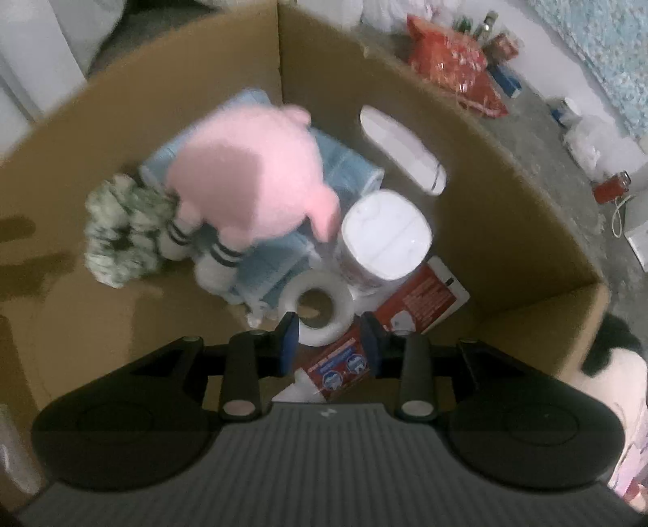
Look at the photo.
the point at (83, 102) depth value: 12.7 cm
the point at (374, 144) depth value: 20.4 cm
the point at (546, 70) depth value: 88.4 cm
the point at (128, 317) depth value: 17.8 cm
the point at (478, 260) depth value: 18.7 cm
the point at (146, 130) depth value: 18.2 cm
